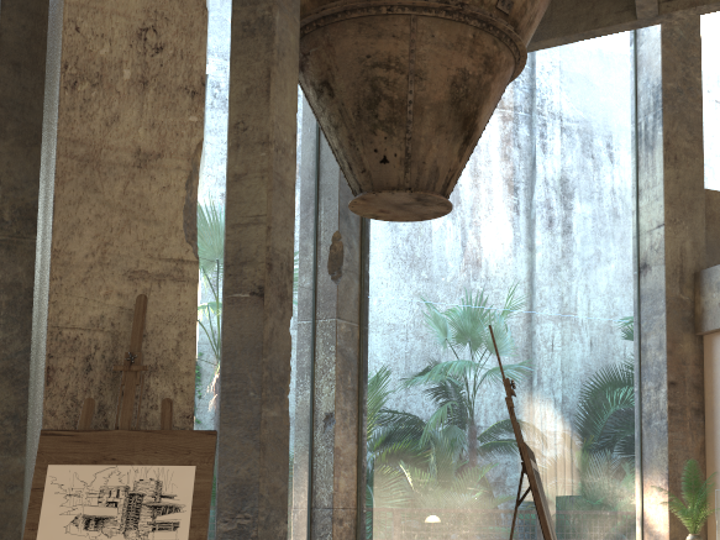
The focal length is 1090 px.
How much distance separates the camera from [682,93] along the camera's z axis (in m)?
12.6

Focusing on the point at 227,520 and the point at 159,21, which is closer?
the point at 159,21

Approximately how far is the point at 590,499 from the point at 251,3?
45.8 metres

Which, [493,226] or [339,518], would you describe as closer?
[339,518]

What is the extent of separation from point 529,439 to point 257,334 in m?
48.3

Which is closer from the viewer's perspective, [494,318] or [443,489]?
[443,489]

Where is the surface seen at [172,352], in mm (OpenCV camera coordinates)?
(-815, 364, 4776)

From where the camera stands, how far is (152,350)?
4.75 metres

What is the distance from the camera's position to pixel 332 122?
855 centimetres

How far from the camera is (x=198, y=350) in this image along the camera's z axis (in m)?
45.3

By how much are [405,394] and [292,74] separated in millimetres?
45145

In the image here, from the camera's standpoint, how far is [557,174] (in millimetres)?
55916

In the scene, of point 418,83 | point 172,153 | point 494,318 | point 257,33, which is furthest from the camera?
point 494,318

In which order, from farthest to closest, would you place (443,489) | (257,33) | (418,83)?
(443,489) > (418,83) > (257,33)

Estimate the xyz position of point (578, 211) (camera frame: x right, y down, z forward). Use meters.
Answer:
(11.32, -2.98, 56.23)

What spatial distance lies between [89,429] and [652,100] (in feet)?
32.4

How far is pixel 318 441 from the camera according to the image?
422 inches

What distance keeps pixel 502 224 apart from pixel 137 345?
5134 centimetres

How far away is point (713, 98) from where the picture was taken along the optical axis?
5910 cm

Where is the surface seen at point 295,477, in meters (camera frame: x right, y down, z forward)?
(-2.35, 7.56, 39.21)

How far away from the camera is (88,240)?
187 inches

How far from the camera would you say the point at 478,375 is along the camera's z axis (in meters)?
48.8

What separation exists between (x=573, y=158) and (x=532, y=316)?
8.65m
